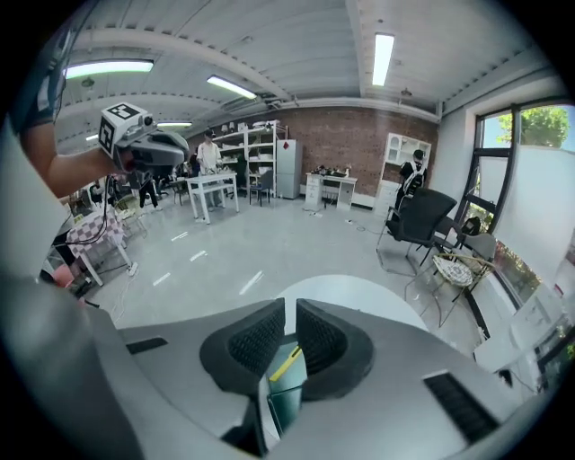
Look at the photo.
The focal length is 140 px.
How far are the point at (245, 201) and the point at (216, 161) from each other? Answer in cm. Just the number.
150.0
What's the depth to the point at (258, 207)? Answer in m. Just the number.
3.609
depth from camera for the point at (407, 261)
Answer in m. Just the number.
1.724
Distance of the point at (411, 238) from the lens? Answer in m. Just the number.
1.299
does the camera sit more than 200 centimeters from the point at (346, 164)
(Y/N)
Y
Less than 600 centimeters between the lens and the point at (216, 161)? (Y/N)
Y
